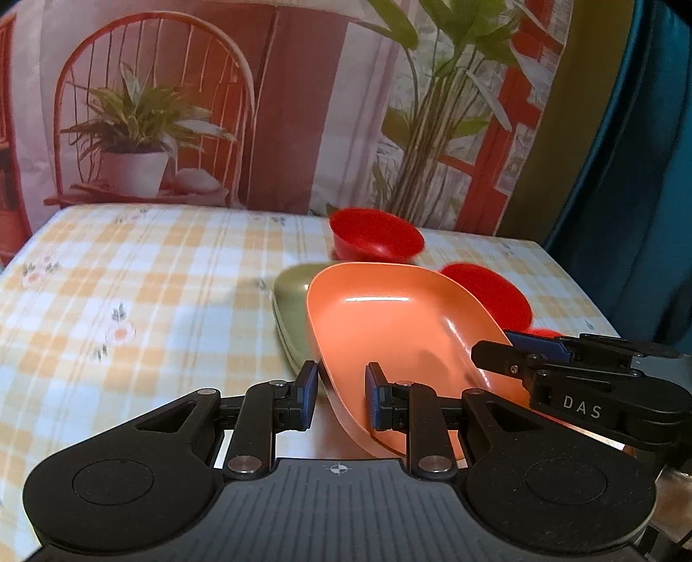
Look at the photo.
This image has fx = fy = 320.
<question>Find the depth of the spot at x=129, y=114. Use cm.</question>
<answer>I'd say 40.4cm.</answer>
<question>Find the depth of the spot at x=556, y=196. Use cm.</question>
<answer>I'd say 66.2cm.</answer>
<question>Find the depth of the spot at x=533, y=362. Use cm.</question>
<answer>I'd say 15.7cm.</answer>
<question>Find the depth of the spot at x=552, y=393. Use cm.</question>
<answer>I'd say 12.6cm.</answer>
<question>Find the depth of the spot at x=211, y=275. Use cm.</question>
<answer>I'd say 34.3cm.</answer>
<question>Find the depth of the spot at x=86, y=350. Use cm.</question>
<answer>I'd say 22.8cm.</answer>
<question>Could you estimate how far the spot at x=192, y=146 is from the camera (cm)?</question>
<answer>Close to 47.3cm.</answer>
